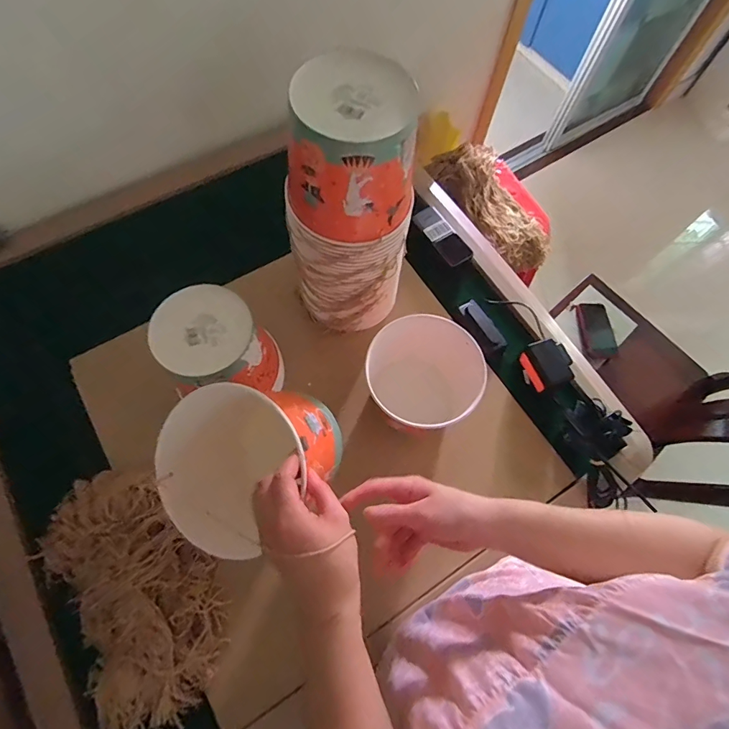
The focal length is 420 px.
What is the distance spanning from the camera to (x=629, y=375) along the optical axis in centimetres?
106.9

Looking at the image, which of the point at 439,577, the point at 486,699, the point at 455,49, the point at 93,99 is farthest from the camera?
the point at 455,49

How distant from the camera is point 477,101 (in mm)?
1247

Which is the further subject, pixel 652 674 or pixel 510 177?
pixel 510 177

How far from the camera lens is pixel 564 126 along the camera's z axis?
6.063 ft

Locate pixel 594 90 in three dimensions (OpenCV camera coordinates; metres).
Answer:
(0.964, -1.146, 1.775)

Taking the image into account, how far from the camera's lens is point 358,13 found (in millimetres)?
1093

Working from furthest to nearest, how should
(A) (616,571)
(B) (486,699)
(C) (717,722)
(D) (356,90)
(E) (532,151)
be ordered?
(E) (532,151) → (D) (356,90) → (A) (616,571) → (B) (486,699) → (C) (717,722)

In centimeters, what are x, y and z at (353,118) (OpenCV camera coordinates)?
(-1.1, -24.2, 41.8)

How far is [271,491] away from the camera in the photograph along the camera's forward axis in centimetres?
34.1

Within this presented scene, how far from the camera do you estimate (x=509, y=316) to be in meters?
0.750

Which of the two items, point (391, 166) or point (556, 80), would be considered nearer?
point (391, 166)

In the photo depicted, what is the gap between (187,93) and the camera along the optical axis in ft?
2.612

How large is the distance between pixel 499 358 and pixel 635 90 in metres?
1.984

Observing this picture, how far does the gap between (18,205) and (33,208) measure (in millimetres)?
22

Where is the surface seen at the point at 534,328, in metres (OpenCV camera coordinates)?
(0.296, -0.062, 0.739)

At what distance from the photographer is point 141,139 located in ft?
2.564

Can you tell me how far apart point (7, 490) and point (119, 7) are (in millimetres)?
775

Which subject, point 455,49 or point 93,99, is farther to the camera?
point 455,49

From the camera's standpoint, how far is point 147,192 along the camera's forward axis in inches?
32.16

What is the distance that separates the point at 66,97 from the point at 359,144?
2.084ft

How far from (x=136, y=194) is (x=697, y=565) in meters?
0.980

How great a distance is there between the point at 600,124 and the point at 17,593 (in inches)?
95.01
